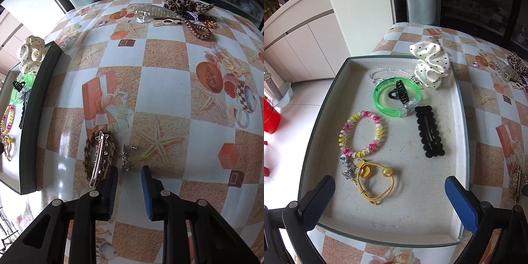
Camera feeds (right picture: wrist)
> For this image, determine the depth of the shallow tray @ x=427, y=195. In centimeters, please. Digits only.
15.5
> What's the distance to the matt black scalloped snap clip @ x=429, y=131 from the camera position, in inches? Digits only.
7.3
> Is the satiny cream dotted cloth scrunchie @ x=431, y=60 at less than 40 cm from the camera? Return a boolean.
true
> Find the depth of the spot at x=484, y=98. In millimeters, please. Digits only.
218
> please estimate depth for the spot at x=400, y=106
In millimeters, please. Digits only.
209
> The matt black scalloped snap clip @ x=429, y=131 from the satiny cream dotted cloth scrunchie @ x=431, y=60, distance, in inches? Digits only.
4.2
